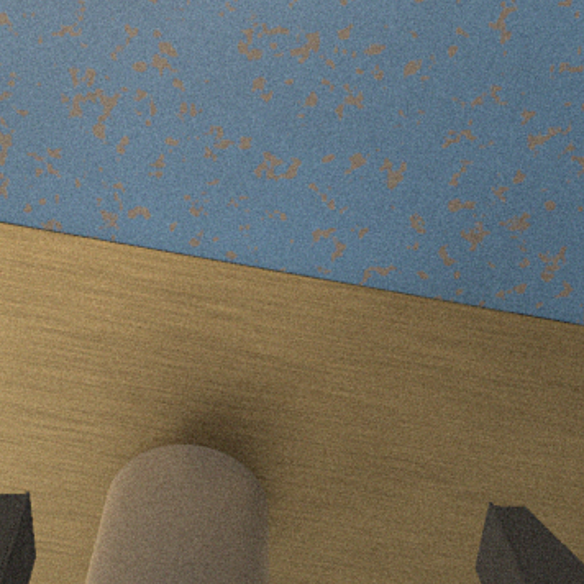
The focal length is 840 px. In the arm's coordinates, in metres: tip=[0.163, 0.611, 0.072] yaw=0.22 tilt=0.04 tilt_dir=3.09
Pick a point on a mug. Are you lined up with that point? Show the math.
Mug: pixel (176, 574)
Where the gripper would land: (255, 259)
Offset right in the image ≈ -0.022 m
Offset up in the image ≈ -0.078 m
Image right, in the arm's axes = (cos(yaw), sin(yaw)) = (cos(0.22), sin(0.22)) = (0.976, 0.218)
Image up, in the arm's axes = (-sin(yaw), cos(yaw)) = (-0.218, 0.976)
Move = offset right · image right + offset up · image up = -0.022 · (0.976, 0.218) + (-0.078) · (-0.218, 0.976) = (-0.004, -0.081) m
Goal = tip + move = (0.163, 0.611) + (-0.004, -0.081) = (0.159, 0.530) m
Length of the move = √((-0.004)² + (-0.081)²) = 0.081 m
Lined up (within 0.02 m)? 0.081 ≥ 0.02, so no
